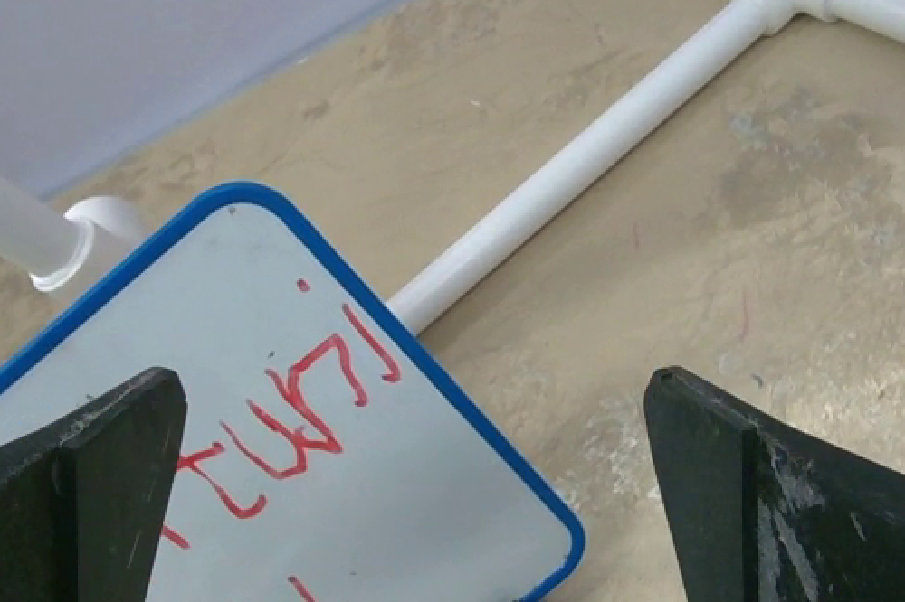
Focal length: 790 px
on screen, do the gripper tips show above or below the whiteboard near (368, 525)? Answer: above
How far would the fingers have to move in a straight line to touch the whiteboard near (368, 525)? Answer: 155 mm
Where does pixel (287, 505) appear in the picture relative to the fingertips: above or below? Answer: below
